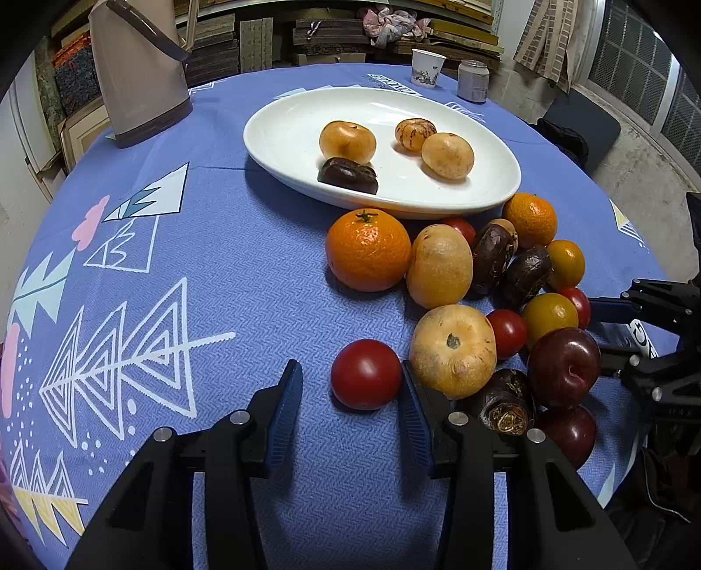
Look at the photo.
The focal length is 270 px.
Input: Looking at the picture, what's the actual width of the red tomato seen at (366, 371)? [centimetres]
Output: 2.9 cm.
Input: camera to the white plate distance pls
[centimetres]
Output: 22.2 cm.
